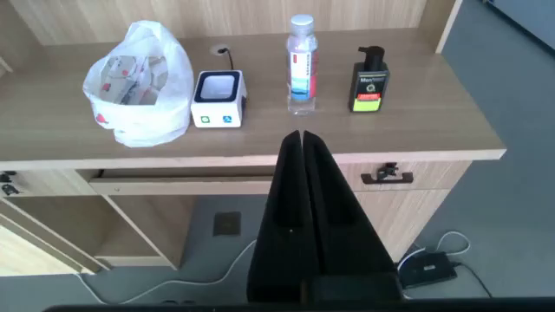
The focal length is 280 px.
Of the pair the pump bottle near <369, 80> and the spot at <116, 232>, the one farther out is the spot at <116, 232>.
Of the pair the spot at <69, 74> and the spot at <95, 39>, the one farther out is the spot at <95, 39>.
Of the pair the spot at <139, 141> and the spot at <160, 278>, the one farther out is the spot at <160, 278>.
Of the pair the spot at <231, 217> and the spot at <180, 294>, the one farther out is the spot at <231, 217>.
